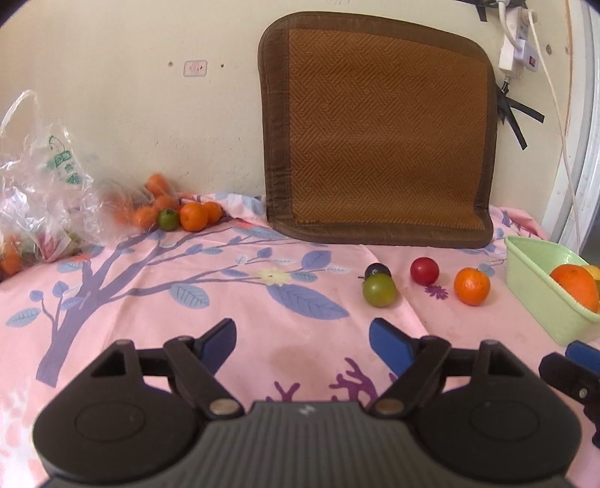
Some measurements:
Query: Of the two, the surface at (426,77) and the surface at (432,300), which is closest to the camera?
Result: surface at (432,300)
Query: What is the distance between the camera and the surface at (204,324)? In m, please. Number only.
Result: 0.187
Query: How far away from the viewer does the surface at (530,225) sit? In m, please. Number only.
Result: 0.427
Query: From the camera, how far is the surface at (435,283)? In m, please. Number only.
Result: 0.264
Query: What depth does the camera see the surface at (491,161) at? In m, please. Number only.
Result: 0.382
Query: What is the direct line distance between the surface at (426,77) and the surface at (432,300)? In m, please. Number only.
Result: 0.312
